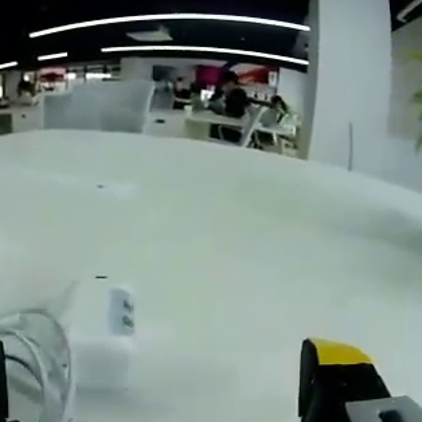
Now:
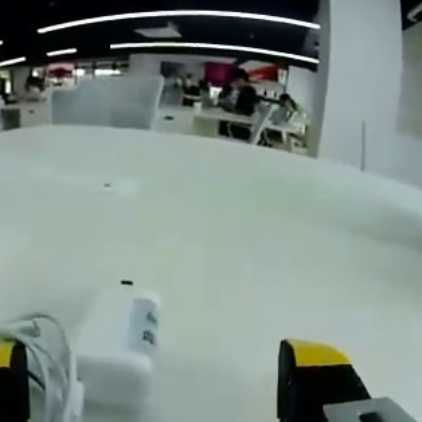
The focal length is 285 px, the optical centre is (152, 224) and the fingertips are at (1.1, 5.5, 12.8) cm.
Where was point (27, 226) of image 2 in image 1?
[27, 225]
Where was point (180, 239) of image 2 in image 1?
[171, 237]
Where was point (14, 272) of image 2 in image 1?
[16, 266]
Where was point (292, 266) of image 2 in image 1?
[277, 262]
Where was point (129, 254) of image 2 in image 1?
[124, 252]
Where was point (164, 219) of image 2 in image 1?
[156, 219]
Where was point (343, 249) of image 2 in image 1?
[327, 245]
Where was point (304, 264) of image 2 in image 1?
[289, 259]
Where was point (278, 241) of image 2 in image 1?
[264, 237]
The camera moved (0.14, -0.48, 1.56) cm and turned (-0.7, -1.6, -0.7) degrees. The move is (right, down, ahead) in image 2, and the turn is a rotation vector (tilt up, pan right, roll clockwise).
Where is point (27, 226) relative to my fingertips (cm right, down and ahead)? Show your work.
Same point in image 1: (27, 225)
Lens distortion: too large to triangulate
Estimated depth: about 24.9 cm
Right of the camera: about -11.8 cm
Down from the camera: about 0.2 cm
From the fingertips = (right, down, depth) - fingertips = (-11.8, 0.2, 24.9) - (1.1, 5.5, 12.8) = (-12.9, -5.3, 12.1) cm
Between the fingers? no
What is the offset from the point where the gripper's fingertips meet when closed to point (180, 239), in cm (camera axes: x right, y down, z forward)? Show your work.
Same point in image 1: (171, 237)
Lens distortion: small
With the camera's turn undone = (171, 237) rotated by (0.7, 1.6, 0.7) degrees = (179, 234)
Disparity in y = 234 - 239 = -5 px, too small to triangulate
Estimated depth: about 24.4 cm
Right of the camera = (x - centre x) * depth / focal length = (180 - 152) * 24.4 / 285 = 2.4 cm
Down from the camera = (y - centre y) * depth / focal length = (239 - 224) * 24.4 / 285 = 1.3 cm
From the fingertips = (right, down, depth) - fingertips = (2.4, 1.3, 24.4) - (1.1, 5.5, 12.8) = (1.3, -4.2, 11.6) cm
Between the fingers? no
